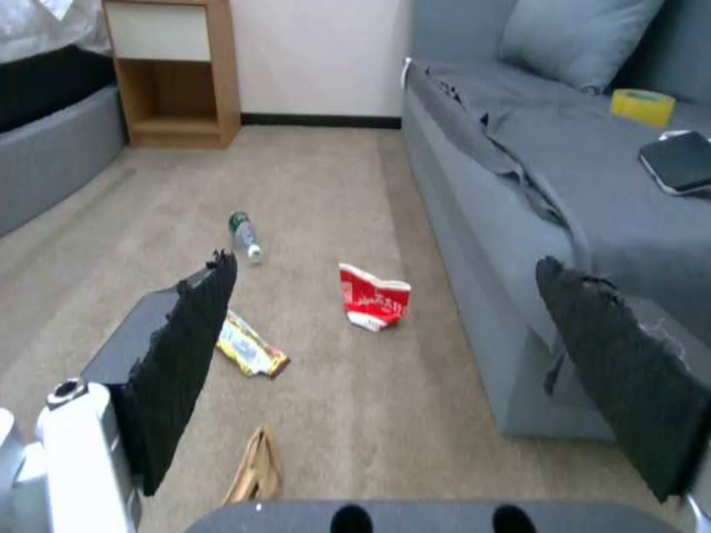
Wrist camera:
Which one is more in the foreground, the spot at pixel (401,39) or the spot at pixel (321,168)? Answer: The spot at pixel (321,168).
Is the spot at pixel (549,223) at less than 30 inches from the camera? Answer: Yes.
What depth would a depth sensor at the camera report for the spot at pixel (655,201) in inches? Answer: 18.9 inches.
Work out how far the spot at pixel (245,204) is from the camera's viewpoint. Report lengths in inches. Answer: 46.9 inches.
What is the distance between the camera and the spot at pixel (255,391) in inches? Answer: 25.8 inches.
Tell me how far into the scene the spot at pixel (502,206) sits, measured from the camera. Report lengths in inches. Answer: 22.1 inches.
